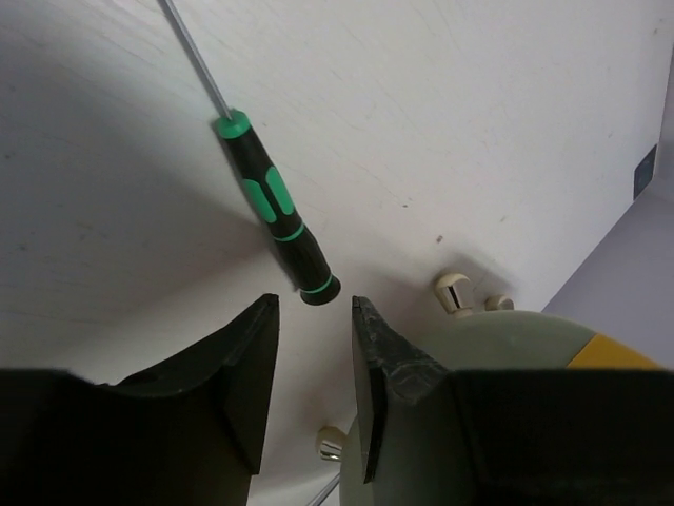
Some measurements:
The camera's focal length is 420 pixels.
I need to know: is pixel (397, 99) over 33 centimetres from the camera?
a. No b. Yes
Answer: a. No
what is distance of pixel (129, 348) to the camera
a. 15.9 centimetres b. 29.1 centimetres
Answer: a. 15.9 centimetres
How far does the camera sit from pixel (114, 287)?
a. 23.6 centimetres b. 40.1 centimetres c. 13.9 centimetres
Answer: c. 13.9 centimetres
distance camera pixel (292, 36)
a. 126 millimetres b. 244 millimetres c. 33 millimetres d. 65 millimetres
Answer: a. 126 millimetres
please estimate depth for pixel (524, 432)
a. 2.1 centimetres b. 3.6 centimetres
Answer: b. 3.6 centimetres
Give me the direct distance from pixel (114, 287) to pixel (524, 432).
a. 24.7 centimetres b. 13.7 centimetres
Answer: b. 13.7 centimetres
